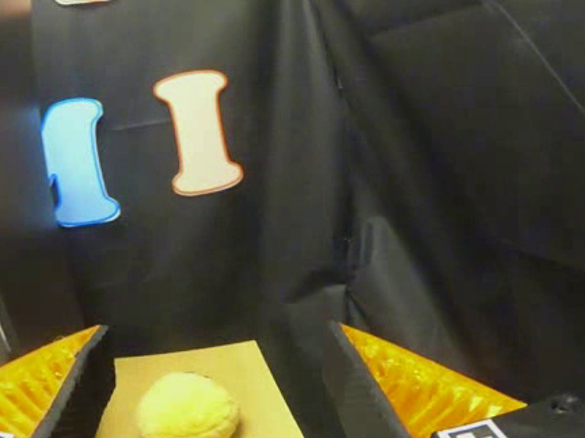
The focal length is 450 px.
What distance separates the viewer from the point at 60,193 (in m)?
0.800

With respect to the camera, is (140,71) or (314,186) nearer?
(140,71)

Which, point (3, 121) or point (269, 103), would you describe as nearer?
point (3, 121)

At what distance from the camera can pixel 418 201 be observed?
785 mm

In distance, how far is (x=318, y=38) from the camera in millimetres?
973

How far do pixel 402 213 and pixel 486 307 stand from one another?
0.939ft

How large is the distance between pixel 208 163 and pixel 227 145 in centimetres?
6.7

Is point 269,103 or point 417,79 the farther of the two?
point 269,103

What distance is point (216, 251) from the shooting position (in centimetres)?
103.5

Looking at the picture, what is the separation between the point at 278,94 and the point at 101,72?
0.433m

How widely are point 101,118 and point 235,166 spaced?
1.116 feet

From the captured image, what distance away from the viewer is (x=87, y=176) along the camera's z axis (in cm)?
82.3

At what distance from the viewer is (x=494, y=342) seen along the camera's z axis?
661mm

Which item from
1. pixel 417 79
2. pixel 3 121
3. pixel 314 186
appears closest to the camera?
pixel 3 121

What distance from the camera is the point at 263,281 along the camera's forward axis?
1110mm

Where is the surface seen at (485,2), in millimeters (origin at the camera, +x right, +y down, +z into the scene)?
(273, -306, 469)

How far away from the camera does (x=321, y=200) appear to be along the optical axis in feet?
3.433

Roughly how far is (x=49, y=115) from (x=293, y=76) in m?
0.586

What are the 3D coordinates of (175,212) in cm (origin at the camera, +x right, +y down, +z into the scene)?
(-26.8, -1.4, 97.5)

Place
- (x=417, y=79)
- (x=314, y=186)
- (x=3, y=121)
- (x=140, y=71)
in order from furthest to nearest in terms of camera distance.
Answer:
(x=314, y=186), (x=140, y=71), (x=417, y=79), (x=3, y=121)

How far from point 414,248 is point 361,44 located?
48.3 centimetres

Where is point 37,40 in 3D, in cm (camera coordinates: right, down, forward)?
(-55.9, -43.9, 75.8)

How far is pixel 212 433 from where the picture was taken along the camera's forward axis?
58.2cm
